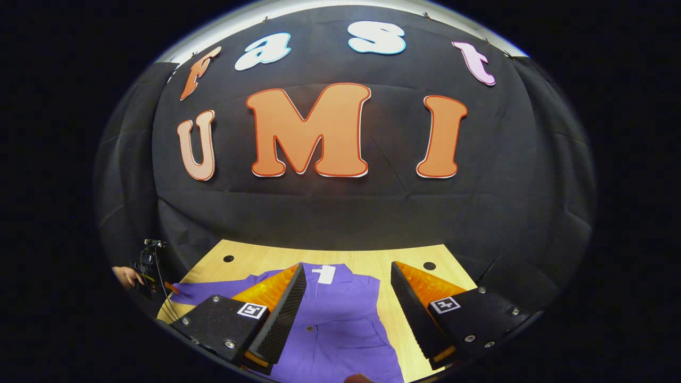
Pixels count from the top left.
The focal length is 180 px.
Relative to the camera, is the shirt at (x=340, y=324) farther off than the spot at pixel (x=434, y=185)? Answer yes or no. no
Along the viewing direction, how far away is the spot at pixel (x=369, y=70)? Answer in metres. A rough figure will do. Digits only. 0.32
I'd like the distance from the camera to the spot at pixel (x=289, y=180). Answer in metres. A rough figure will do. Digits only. 0.49
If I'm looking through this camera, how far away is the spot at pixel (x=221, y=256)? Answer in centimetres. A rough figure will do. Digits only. 57
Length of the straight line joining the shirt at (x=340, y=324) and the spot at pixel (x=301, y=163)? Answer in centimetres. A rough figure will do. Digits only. 50
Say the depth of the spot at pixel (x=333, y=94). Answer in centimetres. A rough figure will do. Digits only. 36
